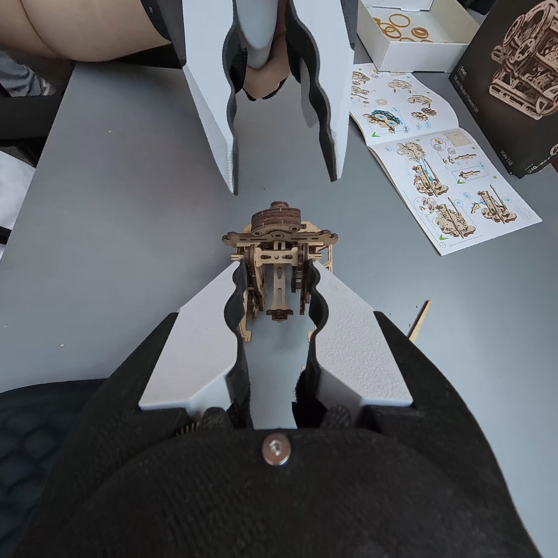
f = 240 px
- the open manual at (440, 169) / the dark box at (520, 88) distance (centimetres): 11.9
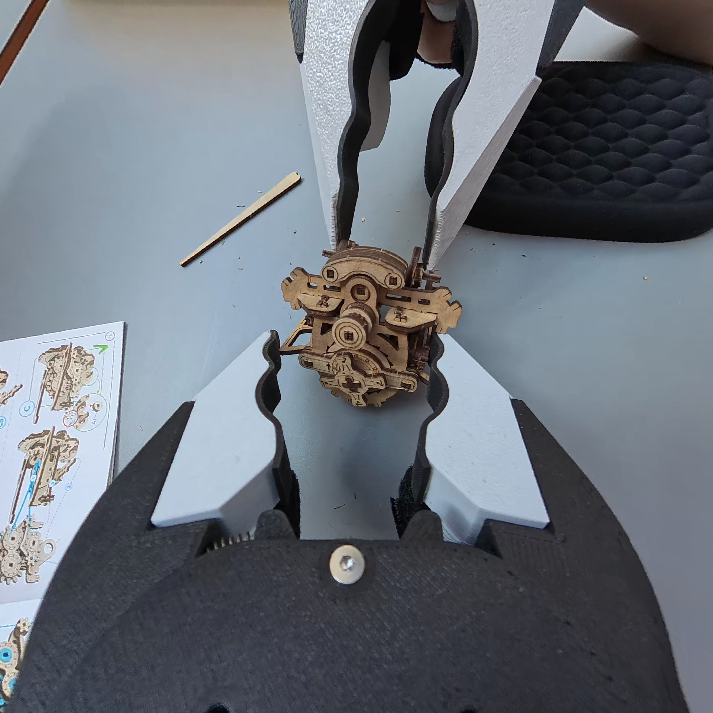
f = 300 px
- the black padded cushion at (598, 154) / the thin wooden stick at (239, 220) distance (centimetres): 23.1
